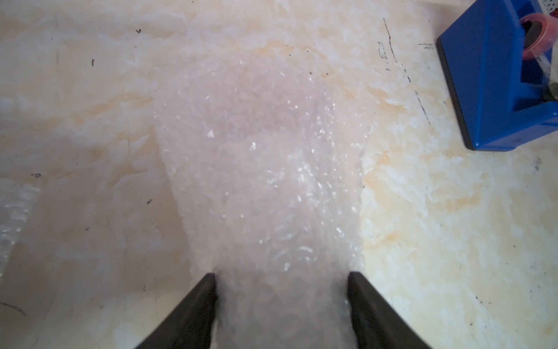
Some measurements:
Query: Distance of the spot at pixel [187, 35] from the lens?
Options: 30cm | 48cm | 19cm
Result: 19cm
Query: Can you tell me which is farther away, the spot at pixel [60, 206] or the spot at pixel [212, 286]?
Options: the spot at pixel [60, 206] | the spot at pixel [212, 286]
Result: the spot at pixel [60, 206]
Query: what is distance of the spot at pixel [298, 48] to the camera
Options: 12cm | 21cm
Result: 21cm
